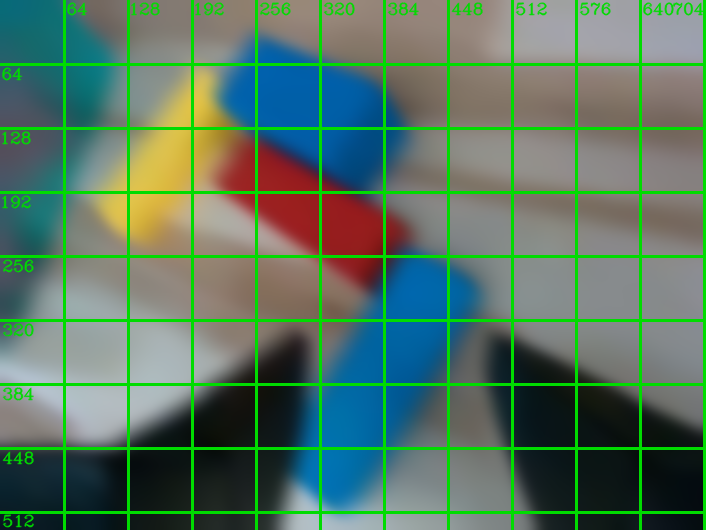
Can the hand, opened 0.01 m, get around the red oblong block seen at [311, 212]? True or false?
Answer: false
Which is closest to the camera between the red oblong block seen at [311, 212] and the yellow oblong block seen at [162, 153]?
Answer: red oblong block
